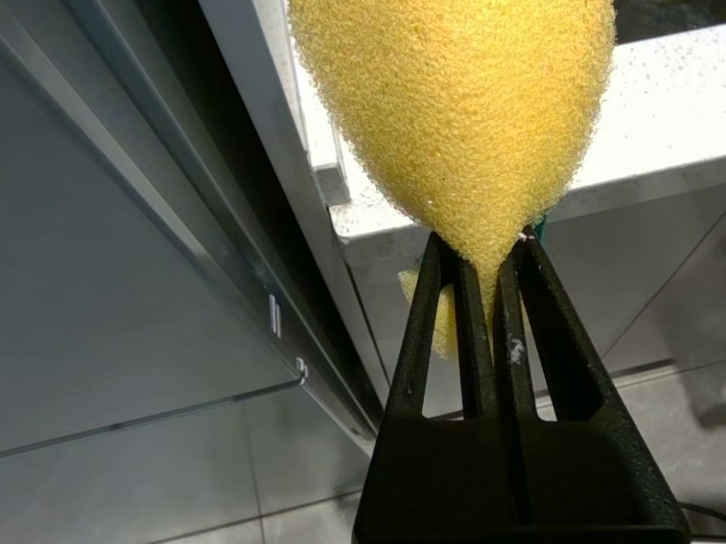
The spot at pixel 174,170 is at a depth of 265 mm.
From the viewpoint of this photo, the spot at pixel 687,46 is 395 mm away.
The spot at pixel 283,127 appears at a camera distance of 290 mm.
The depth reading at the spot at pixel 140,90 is 228 mm.
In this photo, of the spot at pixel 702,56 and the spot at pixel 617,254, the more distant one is the spot at pixel 617,254.
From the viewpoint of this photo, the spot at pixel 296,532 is 1048 mm away.
